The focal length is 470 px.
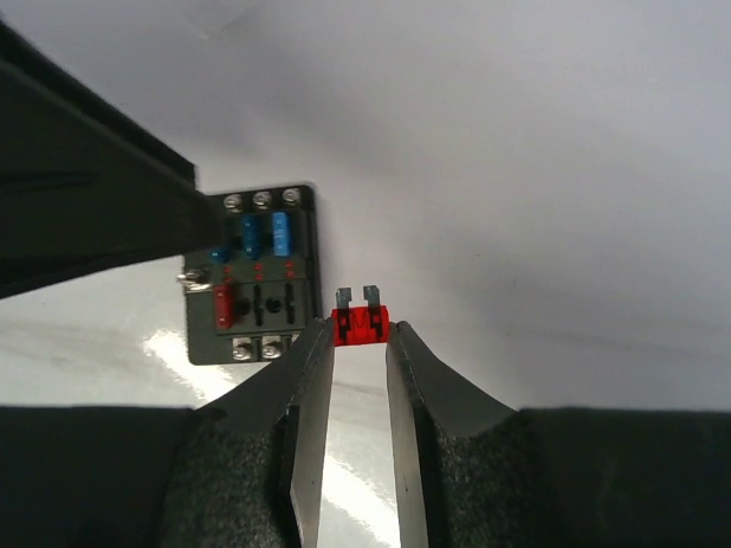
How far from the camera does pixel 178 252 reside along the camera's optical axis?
0.115 metres

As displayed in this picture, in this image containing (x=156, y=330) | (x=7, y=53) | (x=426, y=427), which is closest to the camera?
(x=426, y=427)

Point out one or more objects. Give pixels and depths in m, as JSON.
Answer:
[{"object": "small red fuse", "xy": [362, 323], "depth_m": 0.147}, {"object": "fuse box", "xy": [250, 277], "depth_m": 0.214}]

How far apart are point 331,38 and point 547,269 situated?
156mm

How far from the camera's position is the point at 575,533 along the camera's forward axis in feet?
0.094

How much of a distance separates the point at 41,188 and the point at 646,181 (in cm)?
22.5

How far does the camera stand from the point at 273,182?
235 millimetres

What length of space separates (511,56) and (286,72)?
4.38 inches

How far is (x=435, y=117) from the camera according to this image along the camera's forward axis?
0.224 meters

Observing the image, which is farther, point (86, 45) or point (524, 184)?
point (86, 45)

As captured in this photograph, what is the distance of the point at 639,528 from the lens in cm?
2.9

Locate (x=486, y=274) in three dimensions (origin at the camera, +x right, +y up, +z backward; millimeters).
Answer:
(56, 0, -216)

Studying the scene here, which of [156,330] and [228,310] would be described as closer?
[228,310]

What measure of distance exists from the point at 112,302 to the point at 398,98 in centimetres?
18.1

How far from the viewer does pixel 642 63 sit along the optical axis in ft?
0.689

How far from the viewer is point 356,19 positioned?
0.233 meters

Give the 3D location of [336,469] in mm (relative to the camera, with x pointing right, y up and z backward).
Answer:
(-14, -94, -222)

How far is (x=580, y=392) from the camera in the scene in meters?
0.207
